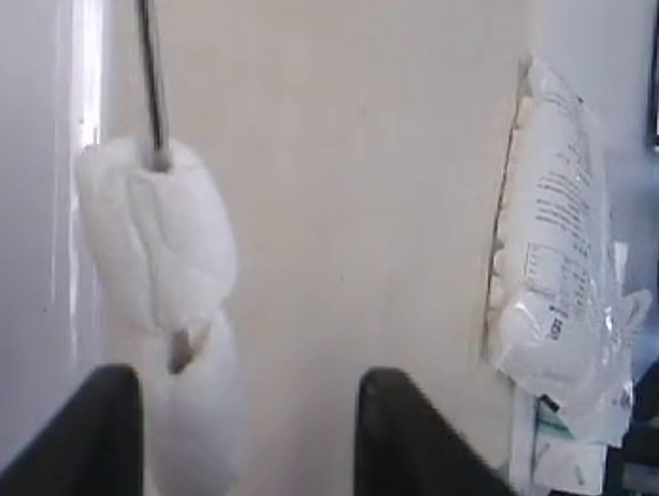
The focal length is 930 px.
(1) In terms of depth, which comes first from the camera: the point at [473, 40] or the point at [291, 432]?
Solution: The point at [291, 432].
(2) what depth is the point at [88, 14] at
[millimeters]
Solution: 295 mm.
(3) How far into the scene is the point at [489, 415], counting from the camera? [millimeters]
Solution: 816 mm.
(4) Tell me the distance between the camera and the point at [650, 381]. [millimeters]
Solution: 1910 mm.
